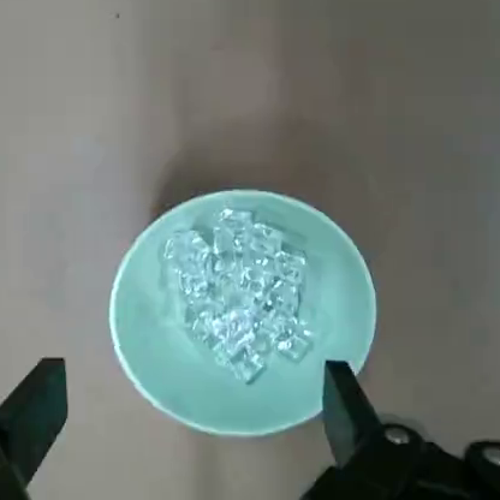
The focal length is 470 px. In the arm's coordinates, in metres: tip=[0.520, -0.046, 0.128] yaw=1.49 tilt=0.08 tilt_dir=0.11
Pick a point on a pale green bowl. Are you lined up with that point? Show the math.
Pale green bowl: at (173, 373)
Going straight down, the gripper lands at: (207, 266)
Gap right in the picture ≈ -0.020 m
Gap up in the picture ≈ -0.059 m
Picture right, in the arm's axes = (cos(yaw), sin(yaw)) = (cos(1.49), sin(1.49)) = (0.081, 0.997)
Picture up, in the arm's axes = (-sin(yaw), cos(yaw)) = (-0.997, 0.081)
Move = gap right × picture right + gap up × picture up = -0.020 × (0.081, 0.997) + (-0.059) × (-0.997, 0.081) = (0.057, -0.025) m
New position = tip + move = (0.520, -0.046) + (0.057, -0.025) = (0.577, -0.071) m
Length of the move = √(0.057² + (-0.025)²) = 0.062 m
Lined up (within 0.02 m)? 0.062 ≥ 0.02, so no
